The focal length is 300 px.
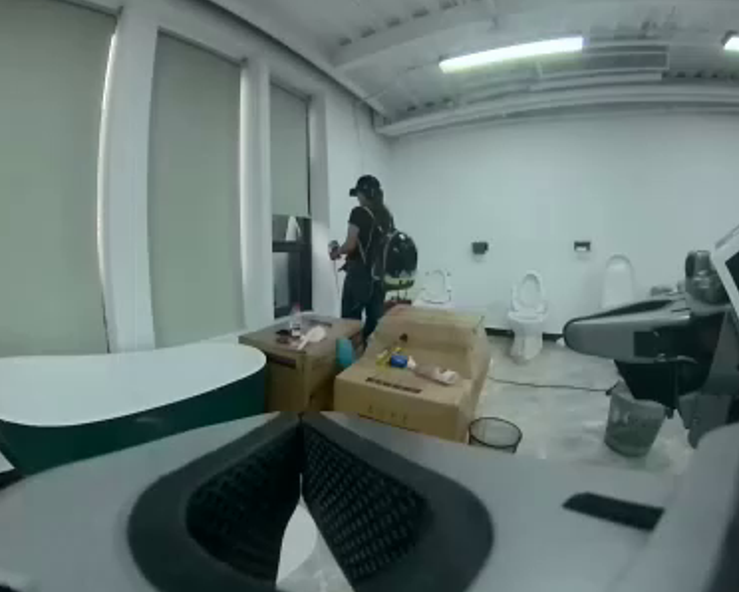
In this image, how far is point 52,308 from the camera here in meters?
0.95

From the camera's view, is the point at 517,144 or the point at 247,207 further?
the point at 517,144

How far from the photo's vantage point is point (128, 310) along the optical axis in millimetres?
1206

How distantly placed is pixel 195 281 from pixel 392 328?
128.3 centimetres

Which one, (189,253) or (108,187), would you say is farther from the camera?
(189,253)

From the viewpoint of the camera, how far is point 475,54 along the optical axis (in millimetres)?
1994

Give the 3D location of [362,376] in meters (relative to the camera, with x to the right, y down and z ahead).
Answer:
(-0.026, 0.380, 1.415)

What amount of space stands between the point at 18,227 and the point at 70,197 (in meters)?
0.30

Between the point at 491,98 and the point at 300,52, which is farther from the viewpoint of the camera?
the point at 491,98

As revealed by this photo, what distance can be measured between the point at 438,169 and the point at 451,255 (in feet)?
3.57

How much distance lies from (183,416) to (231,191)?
162.0 centimetres

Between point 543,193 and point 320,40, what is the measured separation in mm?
2836

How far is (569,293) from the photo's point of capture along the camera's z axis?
3.29m

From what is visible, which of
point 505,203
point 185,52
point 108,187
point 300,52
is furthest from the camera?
point 505,203

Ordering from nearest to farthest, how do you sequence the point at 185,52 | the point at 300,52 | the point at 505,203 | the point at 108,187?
the point at 108,187, the point at 185,52, the point at 300,52, the point at 505,203

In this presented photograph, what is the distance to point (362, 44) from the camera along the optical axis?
2.12 metres

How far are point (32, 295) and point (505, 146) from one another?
439.3 centimetres

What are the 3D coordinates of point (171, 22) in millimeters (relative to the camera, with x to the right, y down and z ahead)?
(-1150, -1741, 1161)

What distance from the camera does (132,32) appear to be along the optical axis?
3.102 ft

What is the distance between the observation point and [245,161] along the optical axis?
6.320 feet

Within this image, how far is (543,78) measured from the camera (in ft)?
8.16

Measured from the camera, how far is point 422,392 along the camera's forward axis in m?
1.29

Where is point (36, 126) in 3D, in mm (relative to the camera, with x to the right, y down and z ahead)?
(-1543, -807, 730)
